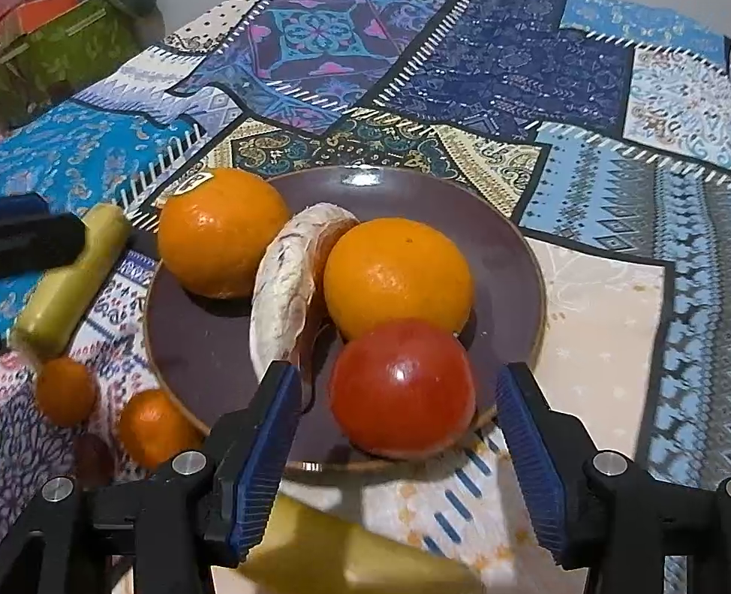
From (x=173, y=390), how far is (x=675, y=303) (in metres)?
0.24

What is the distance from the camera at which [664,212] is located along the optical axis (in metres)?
0.24

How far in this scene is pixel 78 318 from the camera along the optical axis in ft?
0.78

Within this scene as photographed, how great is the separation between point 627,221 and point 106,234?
31.6 cm

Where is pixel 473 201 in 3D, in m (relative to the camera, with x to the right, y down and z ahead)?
(0.061, -0.054, 0.255)

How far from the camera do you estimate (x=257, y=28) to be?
1.313 feet

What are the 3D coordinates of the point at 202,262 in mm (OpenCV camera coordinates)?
(-73, -14, 198)

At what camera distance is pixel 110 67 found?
1252 millimetres

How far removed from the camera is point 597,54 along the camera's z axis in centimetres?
35.3

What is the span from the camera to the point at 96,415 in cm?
20.0

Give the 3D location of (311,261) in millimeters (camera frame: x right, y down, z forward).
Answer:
(-22, -14, 190)

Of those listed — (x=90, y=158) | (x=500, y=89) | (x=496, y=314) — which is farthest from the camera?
(x=500, y=89)

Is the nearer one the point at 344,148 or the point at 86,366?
the point at 86,366

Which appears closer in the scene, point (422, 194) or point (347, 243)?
point (347, 243)

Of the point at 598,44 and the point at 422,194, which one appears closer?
the point at 422,194

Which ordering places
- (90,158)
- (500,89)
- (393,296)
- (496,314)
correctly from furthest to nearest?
(500,89) > (90,158) > (496,314) > (393,296)

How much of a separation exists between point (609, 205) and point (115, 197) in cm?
33.4

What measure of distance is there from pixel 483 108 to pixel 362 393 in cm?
28.8

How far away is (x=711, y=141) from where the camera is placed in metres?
0.28

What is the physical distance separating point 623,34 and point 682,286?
0.31 meters

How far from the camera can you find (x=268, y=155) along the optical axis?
0.33 metres

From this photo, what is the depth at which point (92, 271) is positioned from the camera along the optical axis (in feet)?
0.80

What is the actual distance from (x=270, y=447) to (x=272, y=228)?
133 mm
